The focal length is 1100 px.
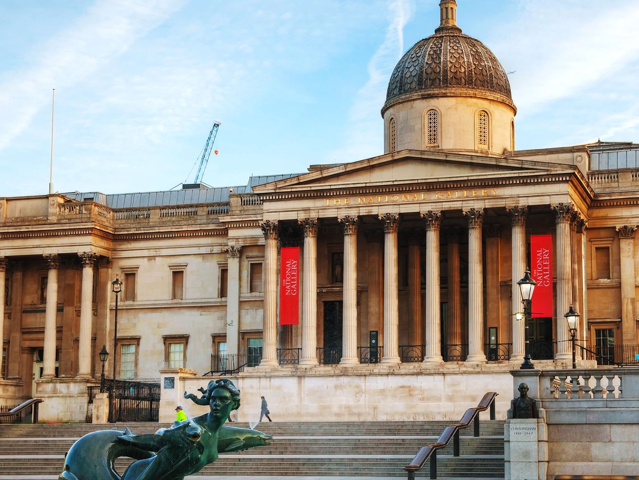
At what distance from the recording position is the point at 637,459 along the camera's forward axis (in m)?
24.9

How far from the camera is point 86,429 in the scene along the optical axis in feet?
125

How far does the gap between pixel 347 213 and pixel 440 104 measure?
739cm

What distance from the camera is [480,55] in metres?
50.5

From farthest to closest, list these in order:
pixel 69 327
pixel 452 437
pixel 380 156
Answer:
pixel 69 327, pixel 380 156, pixel 452 437

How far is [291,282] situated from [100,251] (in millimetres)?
13444

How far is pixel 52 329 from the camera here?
181ft

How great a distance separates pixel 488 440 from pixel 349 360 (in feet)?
47.8

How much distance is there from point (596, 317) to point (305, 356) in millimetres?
13200

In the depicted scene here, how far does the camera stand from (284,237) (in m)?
49.2

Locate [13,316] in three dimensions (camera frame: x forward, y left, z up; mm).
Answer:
(57263, 15488, -3914)

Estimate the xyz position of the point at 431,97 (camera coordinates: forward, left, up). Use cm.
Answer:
(4940, -503, 636)

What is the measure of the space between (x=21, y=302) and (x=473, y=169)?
25672 mm

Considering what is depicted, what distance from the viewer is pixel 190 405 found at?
45976mm

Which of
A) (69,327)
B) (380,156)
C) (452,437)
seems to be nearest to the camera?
(452,437)

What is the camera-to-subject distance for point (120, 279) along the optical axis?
56.7m

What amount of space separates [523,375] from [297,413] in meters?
19.5

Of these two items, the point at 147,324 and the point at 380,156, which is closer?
the point at 380,156

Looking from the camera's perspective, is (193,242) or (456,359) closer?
(456,359)

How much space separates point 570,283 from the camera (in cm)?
4369

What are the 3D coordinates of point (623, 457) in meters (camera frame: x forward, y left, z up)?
(25.02, -7.04, -5.04)

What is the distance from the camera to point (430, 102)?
162 ft
